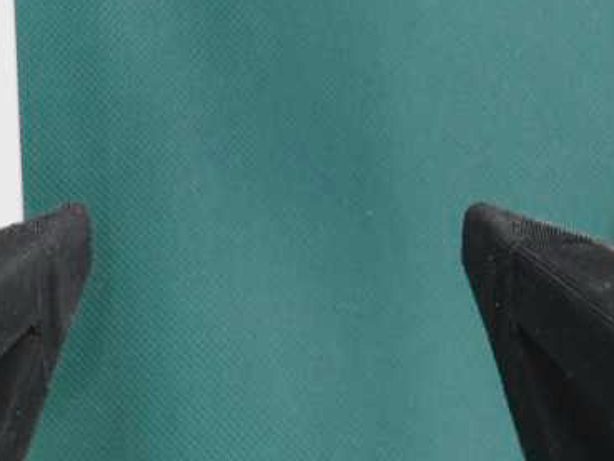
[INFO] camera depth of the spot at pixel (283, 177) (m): 0.242
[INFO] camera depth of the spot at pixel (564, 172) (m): 0.245
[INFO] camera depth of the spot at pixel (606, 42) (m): 0.247
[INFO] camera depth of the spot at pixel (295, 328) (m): 0.240
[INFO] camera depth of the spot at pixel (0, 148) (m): 0.201
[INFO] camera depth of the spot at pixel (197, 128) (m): 0.242
